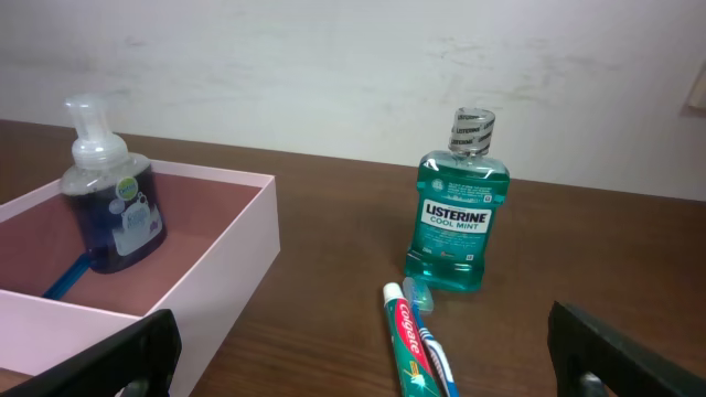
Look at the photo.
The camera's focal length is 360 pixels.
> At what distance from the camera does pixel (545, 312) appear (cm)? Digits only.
33.6
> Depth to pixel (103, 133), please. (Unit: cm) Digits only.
32.0
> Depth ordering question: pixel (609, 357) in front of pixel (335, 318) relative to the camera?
yes
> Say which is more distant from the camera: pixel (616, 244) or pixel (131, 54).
pixel (131, 54)
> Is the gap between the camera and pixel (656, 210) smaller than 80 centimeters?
yes
